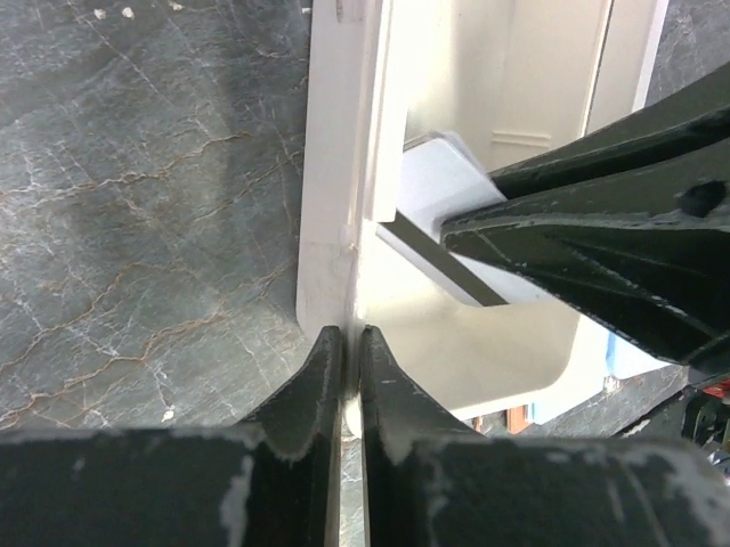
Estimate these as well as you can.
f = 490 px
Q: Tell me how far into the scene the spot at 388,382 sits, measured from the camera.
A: It's roughly 98 millimetres from the lens.
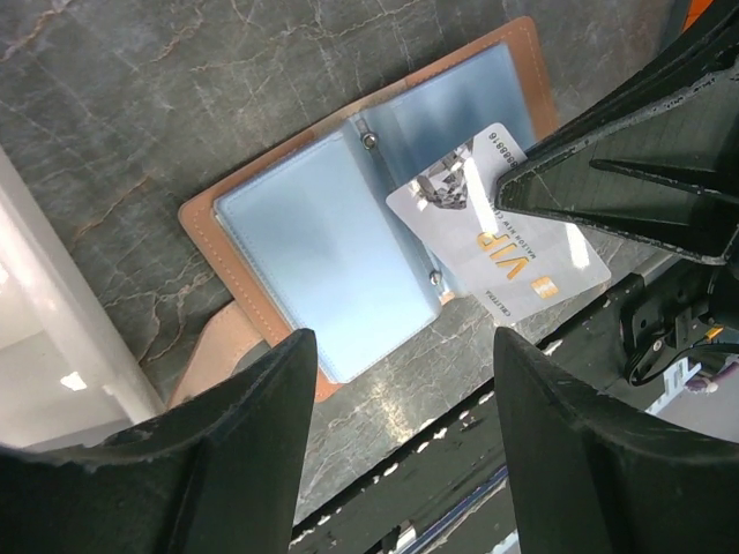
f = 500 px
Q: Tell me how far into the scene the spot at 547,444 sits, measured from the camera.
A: It's roughly 89 millimetres from the lens.
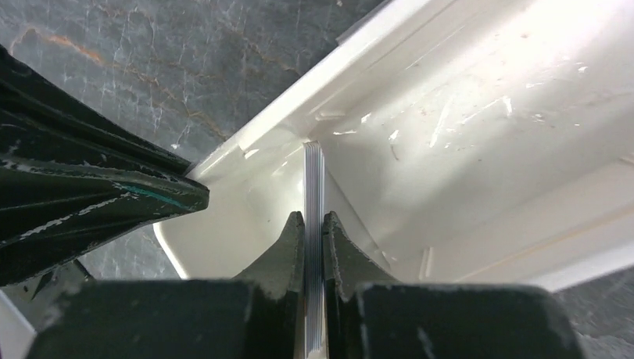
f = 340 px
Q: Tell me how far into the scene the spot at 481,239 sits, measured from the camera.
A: It's roughly 159 millimetres from the lens.
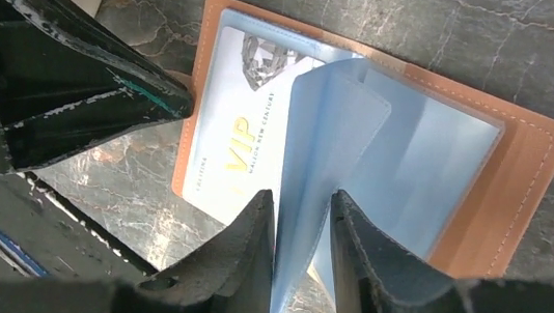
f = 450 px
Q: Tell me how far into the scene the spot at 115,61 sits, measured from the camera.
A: It's roughly 176 millimetres from the lens.
